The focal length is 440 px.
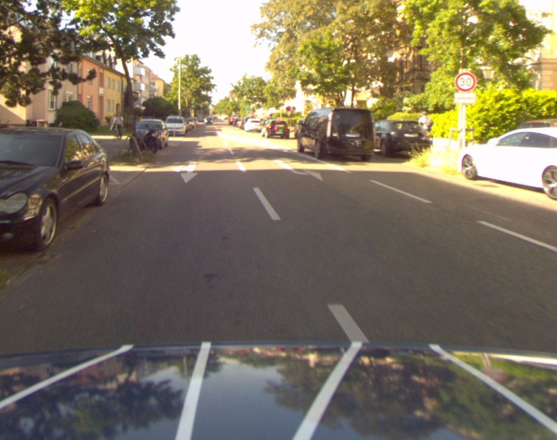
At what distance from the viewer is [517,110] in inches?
814

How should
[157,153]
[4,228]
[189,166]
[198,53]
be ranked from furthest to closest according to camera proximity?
[198,53] → [157,153] → [189,166] → [4,228]

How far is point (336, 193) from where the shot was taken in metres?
10.3

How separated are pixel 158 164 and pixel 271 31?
27.6 meters

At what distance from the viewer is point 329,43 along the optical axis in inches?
1155

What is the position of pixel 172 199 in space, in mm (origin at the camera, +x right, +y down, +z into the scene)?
(-2242, -390, 9063)

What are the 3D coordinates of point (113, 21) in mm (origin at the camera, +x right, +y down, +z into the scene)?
(-5452, -6387, 13050)

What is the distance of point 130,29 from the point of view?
13150mm

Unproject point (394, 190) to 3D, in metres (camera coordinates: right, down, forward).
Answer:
(2.60, -0.75, 11.17)

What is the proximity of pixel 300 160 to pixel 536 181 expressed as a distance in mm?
8787

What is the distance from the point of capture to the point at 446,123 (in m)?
23.3

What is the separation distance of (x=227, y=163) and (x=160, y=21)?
6392mm

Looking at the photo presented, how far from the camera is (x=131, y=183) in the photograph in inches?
429

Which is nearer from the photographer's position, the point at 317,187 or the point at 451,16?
the point at 317,187

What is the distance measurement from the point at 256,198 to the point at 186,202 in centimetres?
157

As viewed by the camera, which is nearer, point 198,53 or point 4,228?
point 4,228

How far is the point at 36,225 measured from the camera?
15.6 ft

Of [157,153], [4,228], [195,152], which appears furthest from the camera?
[195,152]

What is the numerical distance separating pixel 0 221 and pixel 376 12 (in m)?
32.5

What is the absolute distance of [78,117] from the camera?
34.1 meters

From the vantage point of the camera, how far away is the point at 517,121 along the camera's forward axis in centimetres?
2087

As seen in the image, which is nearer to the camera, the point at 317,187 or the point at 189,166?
the point at 317,187

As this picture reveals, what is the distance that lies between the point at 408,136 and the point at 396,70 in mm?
23219
